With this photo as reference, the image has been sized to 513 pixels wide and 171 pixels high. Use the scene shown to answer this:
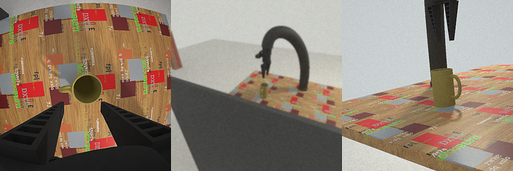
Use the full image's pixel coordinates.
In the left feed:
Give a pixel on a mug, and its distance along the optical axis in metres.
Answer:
(84, 88), 0.338 metres

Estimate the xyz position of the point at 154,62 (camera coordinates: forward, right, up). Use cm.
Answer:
(35.6, 27.1, 9.0)

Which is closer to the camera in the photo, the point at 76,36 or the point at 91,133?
the point at 76,36

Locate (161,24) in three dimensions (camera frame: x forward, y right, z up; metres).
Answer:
(0.341, 0.344, 0.266)

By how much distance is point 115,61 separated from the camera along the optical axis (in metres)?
0.34

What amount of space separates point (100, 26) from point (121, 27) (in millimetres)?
80

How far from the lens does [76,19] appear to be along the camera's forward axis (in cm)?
31.2

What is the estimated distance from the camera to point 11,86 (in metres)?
0.32

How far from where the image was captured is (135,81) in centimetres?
35.6

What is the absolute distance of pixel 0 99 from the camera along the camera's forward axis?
317 mm

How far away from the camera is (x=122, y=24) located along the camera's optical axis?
327 mm

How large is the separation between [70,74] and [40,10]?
264mm

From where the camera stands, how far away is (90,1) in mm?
1067

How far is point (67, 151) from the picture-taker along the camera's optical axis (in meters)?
0.37

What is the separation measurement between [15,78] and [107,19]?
382mm

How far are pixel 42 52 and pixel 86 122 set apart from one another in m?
0.27
